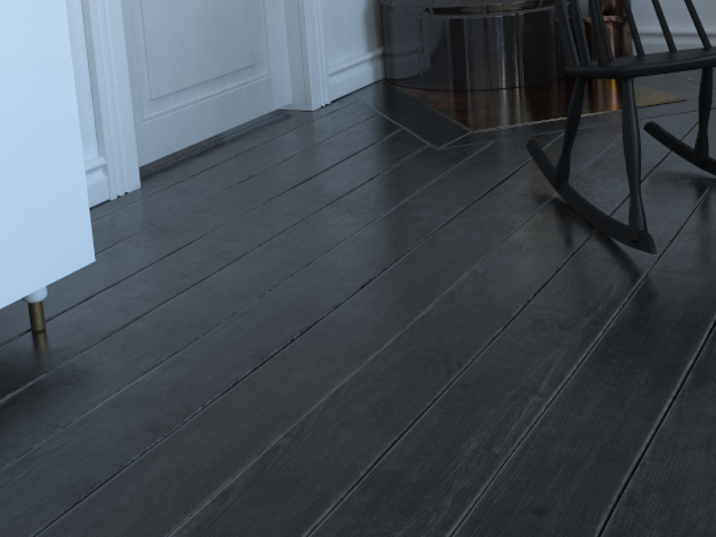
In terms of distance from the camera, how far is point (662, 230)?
2565mm

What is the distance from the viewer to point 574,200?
273 centimetres

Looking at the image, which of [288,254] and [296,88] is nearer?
[288,254]

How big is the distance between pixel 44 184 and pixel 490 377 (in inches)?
34.4

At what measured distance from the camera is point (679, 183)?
2.87m

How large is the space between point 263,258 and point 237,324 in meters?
0.36

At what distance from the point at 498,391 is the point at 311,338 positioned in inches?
16.0

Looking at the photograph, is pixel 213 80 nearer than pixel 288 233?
No

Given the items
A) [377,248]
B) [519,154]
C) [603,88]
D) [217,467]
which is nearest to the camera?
[217,467]

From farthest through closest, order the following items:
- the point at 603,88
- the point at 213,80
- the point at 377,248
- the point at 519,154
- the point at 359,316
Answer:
the point at 603,88, the point at 213,80, the point at 519,154, the point at 377,248, the point at 359,316

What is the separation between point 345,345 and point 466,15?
84.2 inches

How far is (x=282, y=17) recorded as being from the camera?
387 cm

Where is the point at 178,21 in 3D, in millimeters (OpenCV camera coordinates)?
(-536, -725, 3386)

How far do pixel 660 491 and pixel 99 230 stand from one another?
1668mm

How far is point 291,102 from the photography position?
13.1 ft

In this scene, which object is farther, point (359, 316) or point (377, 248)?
point (377, 248)

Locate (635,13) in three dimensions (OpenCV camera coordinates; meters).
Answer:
(1.07, -0.97, 4.38)

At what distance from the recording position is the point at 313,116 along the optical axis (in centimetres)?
388

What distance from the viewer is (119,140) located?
311 cm

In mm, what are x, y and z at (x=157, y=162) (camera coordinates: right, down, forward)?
(-596, -312, 3455)

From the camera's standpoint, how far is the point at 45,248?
217cm

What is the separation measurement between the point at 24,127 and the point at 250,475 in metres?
0.78

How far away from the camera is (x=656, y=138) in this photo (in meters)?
3.08
